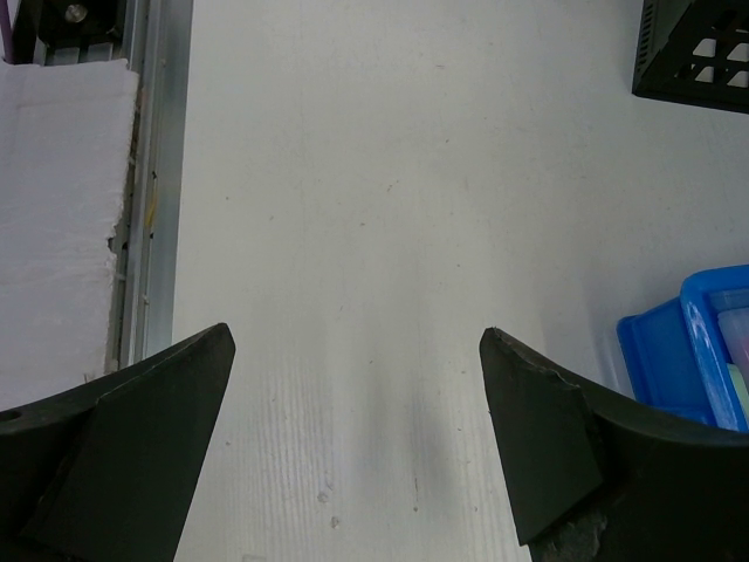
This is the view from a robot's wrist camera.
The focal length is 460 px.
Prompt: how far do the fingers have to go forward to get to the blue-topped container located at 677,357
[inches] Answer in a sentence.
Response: The blue-topped container located at 677,357 lies ahead of the gripper tips, along the gripper axis, by 1.5 in.

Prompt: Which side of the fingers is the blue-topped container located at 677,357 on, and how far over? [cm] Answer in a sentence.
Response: Lining my fingers up with the blue-topped container located at 677,357 takes a sideways move of 15.9 cm to the right.

